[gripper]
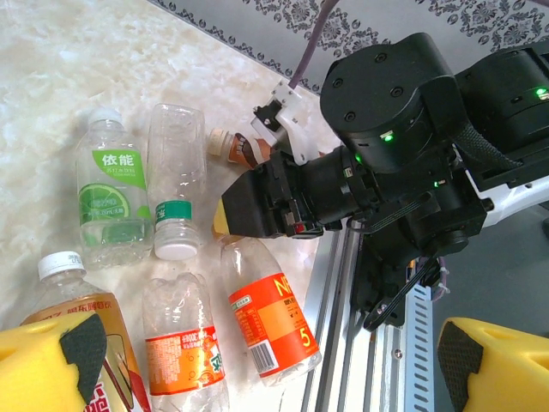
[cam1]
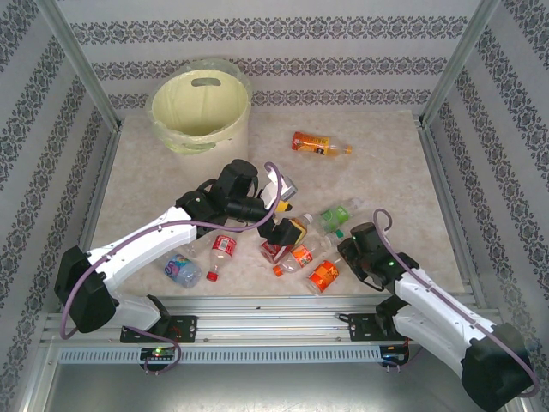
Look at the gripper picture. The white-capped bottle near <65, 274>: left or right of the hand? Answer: left
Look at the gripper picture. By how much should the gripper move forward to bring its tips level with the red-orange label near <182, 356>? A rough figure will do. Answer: approx. 11 cm
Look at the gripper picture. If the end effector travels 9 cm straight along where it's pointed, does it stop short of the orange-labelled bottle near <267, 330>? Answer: yes
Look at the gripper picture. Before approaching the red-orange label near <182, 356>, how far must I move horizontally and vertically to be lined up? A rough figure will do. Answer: left: 7 cm, then down: 13 cm
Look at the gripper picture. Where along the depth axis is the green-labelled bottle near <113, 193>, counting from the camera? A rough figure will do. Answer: approx. 29 cm
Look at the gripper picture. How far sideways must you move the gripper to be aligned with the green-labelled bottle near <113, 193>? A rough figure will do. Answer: left: 14 cm
